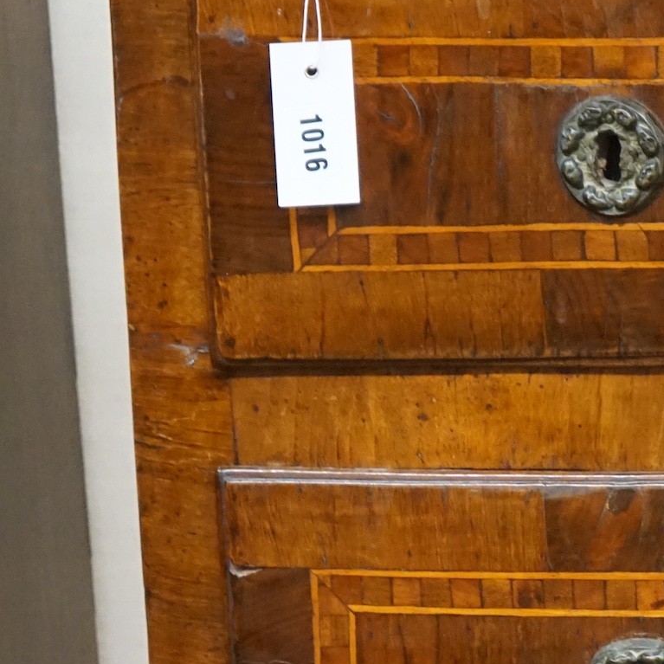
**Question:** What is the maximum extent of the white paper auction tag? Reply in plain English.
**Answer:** Approximately 0.07 m.

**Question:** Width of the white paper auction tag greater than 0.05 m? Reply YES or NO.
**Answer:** NO

